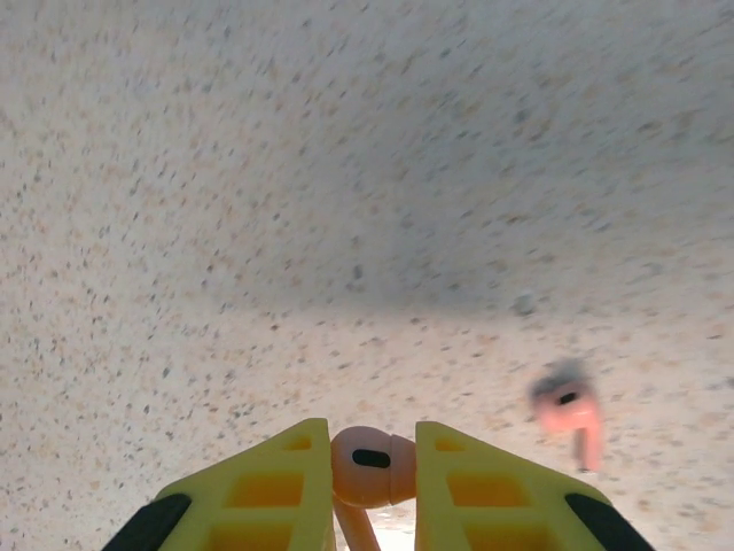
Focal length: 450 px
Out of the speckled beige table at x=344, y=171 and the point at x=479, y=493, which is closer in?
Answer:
the point at x=479, y=493
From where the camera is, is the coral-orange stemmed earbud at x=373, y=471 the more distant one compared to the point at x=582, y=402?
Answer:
no
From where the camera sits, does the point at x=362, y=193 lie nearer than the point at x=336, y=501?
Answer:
no
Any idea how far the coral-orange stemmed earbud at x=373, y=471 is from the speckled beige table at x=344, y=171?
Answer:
12.5cm
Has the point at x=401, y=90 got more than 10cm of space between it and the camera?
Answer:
yes
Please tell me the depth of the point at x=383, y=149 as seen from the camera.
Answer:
17.8cm
